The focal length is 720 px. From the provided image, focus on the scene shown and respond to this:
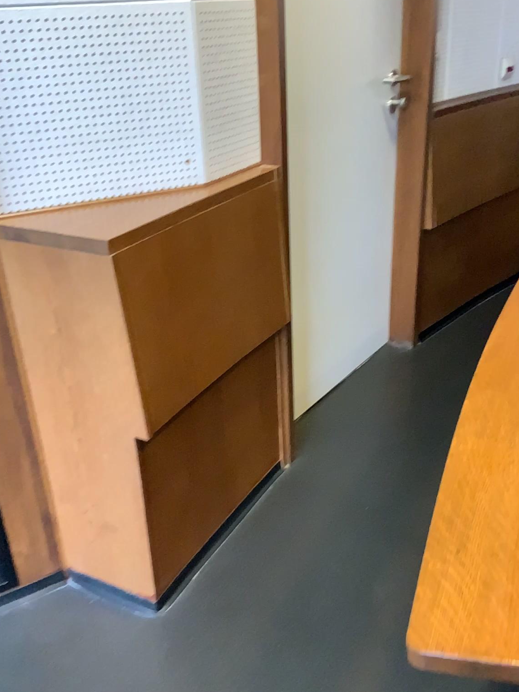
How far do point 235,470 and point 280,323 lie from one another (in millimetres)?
411

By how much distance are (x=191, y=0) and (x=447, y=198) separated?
1532mm

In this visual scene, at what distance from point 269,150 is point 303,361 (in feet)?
2.35

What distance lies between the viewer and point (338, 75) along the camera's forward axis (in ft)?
7.09

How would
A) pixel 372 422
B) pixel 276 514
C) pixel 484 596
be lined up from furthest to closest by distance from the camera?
pixel 372 422 > pixel 276 514 > pixel 484 596

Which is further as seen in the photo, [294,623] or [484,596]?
[294,623]

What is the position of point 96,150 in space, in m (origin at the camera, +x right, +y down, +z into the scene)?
(-0.33, -0.40, 1.49)

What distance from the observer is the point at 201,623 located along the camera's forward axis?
1625mm

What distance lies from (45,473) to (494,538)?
1.19 metres

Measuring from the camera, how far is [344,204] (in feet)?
7.78

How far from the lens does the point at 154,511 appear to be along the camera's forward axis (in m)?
1.62

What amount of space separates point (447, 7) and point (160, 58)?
151 centimetres

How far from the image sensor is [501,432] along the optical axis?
0.89 metres

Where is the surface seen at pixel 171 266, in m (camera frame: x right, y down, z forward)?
(-0.18, -0.16, 1.46)

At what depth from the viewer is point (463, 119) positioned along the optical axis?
108 inches

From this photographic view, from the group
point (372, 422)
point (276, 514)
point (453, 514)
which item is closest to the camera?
point (453, 514)

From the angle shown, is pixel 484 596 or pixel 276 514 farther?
pixel 276 514

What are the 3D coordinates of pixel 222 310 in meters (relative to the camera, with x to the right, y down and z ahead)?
(-0.09, -0.08, 1.67)

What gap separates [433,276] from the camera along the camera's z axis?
2.89m

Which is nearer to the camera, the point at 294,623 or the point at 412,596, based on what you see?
the point at 412,596

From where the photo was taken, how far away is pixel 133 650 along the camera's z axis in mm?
1561

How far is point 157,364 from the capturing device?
1.46 m

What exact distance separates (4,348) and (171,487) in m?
0.48
